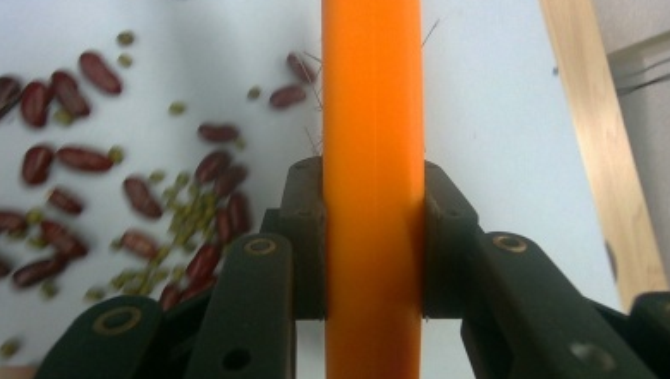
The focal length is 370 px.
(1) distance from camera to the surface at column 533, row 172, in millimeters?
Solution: 229 mm
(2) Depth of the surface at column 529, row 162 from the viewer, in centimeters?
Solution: 22.9 cm
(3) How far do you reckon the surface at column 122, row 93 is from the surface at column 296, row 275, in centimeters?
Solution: 11.2 cm
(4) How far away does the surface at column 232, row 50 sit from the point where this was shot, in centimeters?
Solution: 15.5 cm
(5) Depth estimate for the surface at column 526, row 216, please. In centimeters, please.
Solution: 22.3 cm
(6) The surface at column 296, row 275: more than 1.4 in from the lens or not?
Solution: Yes
